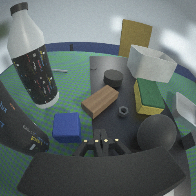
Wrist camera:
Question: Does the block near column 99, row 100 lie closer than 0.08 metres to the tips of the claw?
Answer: Yes

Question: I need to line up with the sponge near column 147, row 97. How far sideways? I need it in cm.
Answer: Right: 10.1 centimetres

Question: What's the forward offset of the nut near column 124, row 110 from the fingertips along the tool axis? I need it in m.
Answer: Approximately 0.039 metres

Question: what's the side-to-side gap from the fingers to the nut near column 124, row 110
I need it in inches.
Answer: Right: 2.1 inches

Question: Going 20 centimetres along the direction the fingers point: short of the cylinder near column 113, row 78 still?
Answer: No

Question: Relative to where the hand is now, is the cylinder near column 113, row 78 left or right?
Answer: Right

